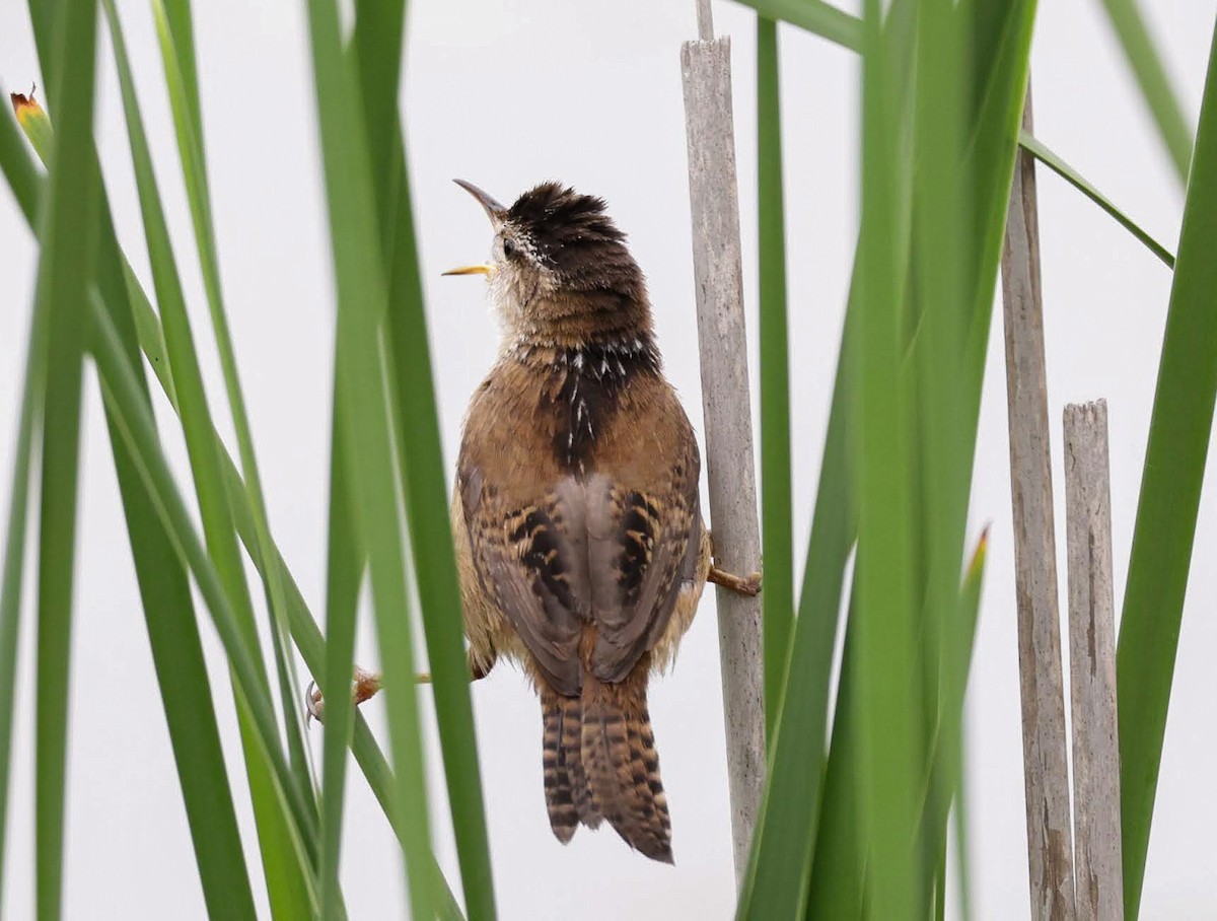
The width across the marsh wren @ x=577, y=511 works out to 4.2cm.
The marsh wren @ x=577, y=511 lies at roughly 36.9cm from the camera.
